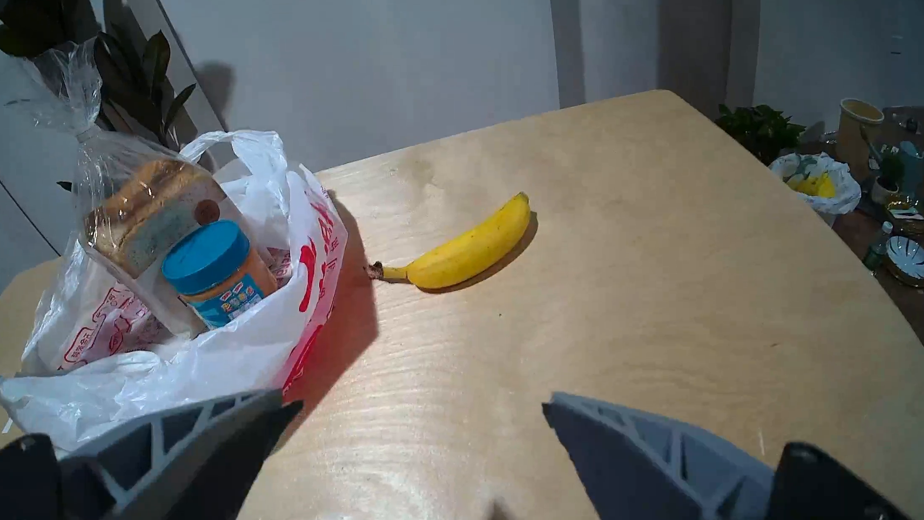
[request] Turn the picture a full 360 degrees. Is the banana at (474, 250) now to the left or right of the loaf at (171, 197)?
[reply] Right
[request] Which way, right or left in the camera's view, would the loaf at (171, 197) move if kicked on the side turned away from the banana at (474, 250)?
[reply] Right
